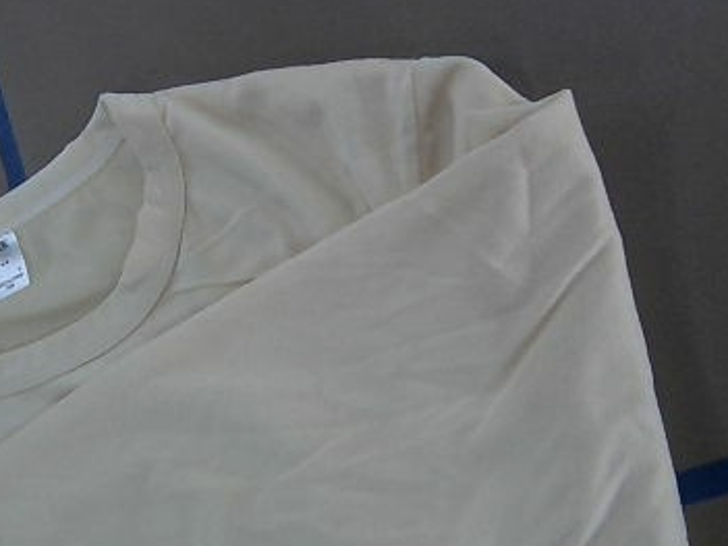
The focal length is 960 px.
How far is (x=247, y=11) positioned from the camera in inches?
14.16

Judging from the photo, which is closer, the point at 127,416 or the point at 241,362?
the point at 241,362

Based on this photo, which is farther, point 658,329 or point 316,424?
point 316,424

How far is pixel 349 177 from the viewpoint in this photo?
0.33 metres

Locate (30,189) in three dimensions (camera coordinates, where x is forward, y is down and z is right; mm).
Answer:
(398, -35, -141)

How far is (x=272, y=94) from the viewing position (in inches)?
13.66

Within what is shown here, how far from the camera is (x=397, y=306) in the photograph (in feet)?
1.03

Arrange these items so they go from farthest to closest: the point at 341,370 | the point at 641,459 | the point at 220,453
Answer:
the point at 220,453 → the point at 341,370 → the point at 641,459

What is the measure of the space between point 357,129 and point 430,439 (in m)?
0.11

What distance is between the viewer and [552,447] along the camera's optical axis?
292 mm

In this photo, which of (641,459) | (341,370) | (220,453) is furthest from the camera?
(220,453)

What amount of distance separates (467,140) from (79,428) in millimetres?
191

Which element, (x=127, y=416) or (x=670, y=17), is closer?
(x=670, y=17)

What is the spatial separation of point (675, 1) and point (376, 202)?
0.373 feet

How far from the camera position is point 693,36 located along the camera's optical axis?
11.63 inches

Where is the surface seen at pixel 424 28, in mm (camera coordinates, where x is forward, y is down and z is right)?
(331, -85, 21)

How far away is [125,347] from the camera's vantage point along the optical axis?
1.237 feet

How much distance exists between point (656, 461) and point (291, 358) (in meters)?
0.12

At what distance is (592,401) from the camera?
287 mm

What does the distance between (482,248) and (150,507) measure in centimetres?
16.4

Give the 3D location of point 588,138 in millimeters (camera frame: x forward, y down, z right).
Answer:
(308, -43, 71)

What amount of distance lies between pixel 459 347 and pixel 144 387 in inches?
5.09

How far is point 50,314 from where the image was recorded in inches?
15.42
